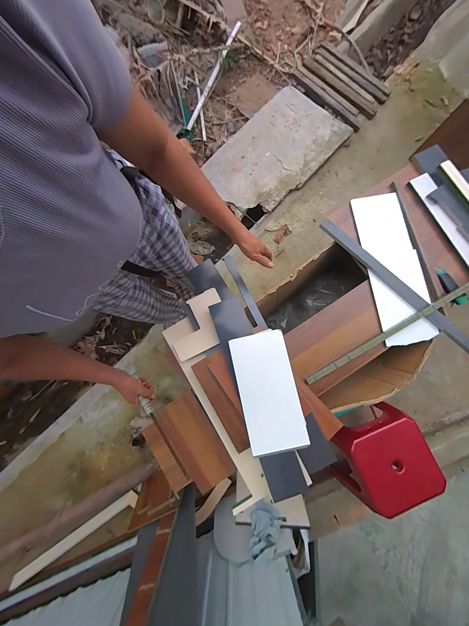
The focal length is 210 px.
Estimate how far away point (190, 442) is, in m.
0.633
